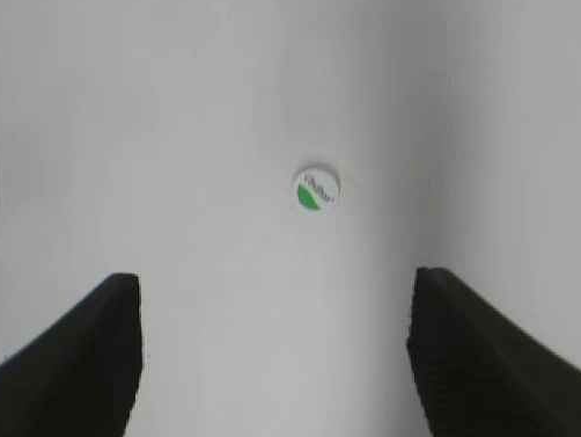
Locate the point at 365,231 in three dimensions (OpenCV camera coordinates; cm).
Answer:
(4.7, 0.8, 36.1)

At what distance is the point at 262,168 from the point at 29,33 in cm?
17.4

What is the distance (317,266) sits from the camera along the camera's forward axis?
1.201 feet

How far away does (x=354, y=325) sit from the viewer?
369 mm

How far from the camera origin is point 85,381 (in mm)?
91

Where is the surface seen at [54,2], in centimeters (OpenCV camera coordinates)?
(-15.0, -13.8, 35.8)

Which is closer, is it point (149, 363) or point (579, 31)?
point (579, 31)

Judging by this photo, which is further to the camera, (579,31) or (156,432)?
(156,432)

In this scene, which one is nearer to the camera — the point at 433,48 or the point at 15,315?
the point at 433,48

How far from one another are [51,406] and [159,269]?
0.300 metres

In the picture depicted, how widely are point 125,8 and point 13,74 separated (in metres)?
0.086

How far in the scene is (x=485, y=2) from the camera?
0.340 m

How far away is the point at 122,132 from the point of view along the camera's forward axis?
365 mm

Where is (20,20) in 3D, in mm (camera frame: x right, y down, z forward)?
(-174, -127, 361)

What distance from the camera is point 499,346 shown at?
0.288 feet

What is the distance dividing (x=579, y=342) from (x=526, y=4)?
208 mm

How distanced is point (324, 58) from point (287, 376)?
0.672 ft

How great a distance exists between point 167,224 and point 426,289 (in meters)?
0.282

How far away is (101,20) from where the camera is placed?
357mm

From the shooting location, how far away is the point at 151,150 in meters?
0.365

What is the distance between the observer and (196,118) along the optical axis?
0.360 metres
